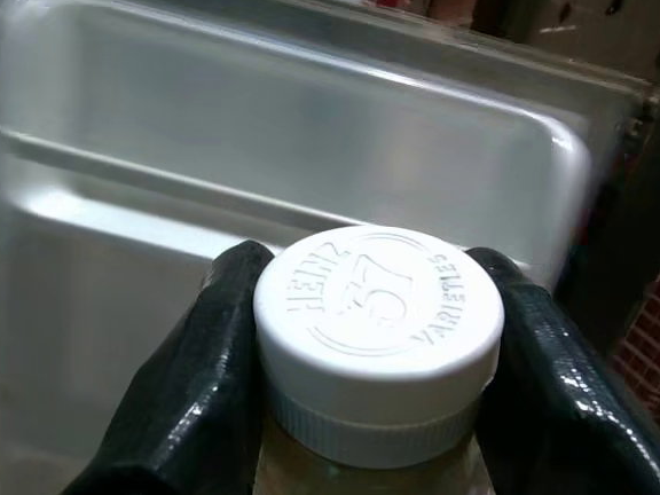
Query: distance camera the white Heinz cap located at column 377, row 315
Give it in inches.
Result: approximately 2.6 inches
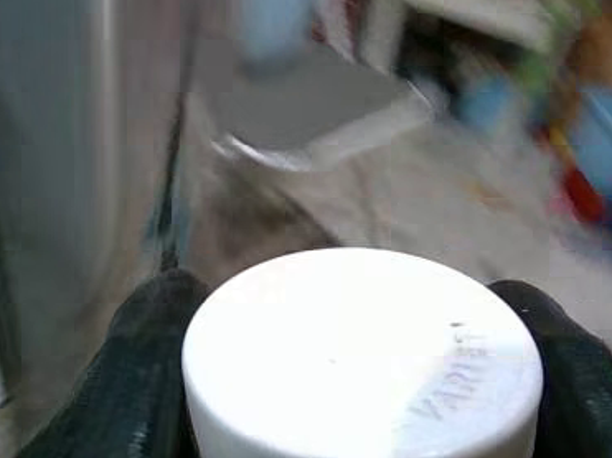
Query: distance camera the point at column 342, row 257
Give it in inches.
Result: approximately 3.3 inches
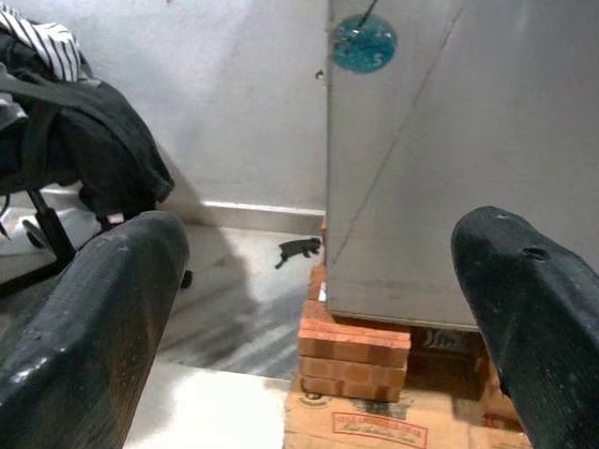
Query: distance camera the point at column 55, row 213
Give it in inches.
Result: approximately 41.5 inches
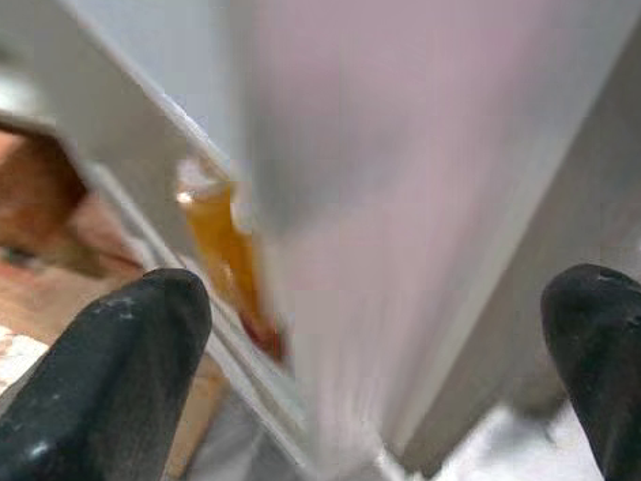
Query: distance camera the point at column 611, row 410
Give it in inches.
Result: approximately 3.0 inches
